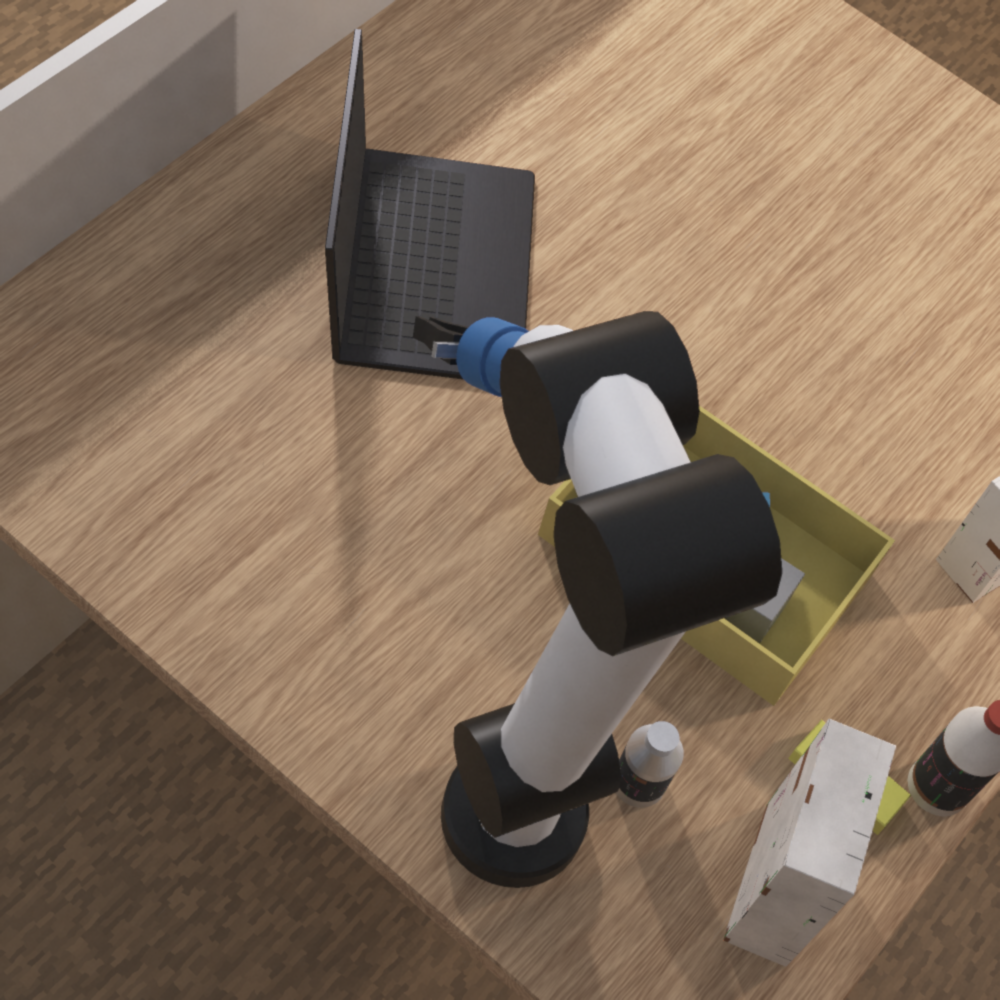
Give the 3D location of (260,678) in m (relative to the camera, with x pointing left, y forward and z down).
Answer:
(0.234, 1.741, 0.174)

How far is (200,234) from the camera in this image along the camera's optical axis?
6.588 feet

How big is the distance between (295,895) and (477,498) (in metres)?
0.903

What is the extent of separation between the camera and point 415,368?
1941mm

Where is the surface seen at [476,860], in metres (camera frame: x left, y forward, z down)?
(0.022, 1.641, 0.331)

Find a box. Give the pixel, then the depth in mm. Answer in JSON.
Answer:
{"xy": [811, 843], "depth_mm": 1504}

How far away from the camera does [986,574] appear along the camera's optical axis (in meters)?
1.854

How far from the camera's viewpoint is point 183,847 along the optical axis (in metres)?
2.547

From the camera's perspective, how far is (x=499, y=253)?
6.685 ft

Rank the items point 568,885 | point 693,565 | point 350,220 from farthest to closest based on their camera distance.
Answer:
1. point 350,220
2. point 568,885
3. point 693,565

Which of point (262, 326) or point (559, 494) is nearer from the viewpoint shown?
point (559, 494)

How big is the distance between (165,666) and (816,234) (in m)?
0.940

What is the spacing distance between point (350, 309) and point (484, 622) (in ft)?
1.313

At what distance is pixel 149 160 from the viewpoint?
2015 mm

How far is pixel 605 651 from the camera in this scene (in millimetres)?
1170

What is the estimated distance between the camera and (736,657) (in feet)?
5.854

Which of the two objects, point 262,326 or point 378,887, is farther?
point 378,887

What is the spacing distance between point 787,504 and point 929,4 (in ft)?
6.972

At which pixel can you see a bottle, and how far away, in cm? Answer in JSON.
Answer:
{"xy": [649, 764], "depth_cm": 165.5}
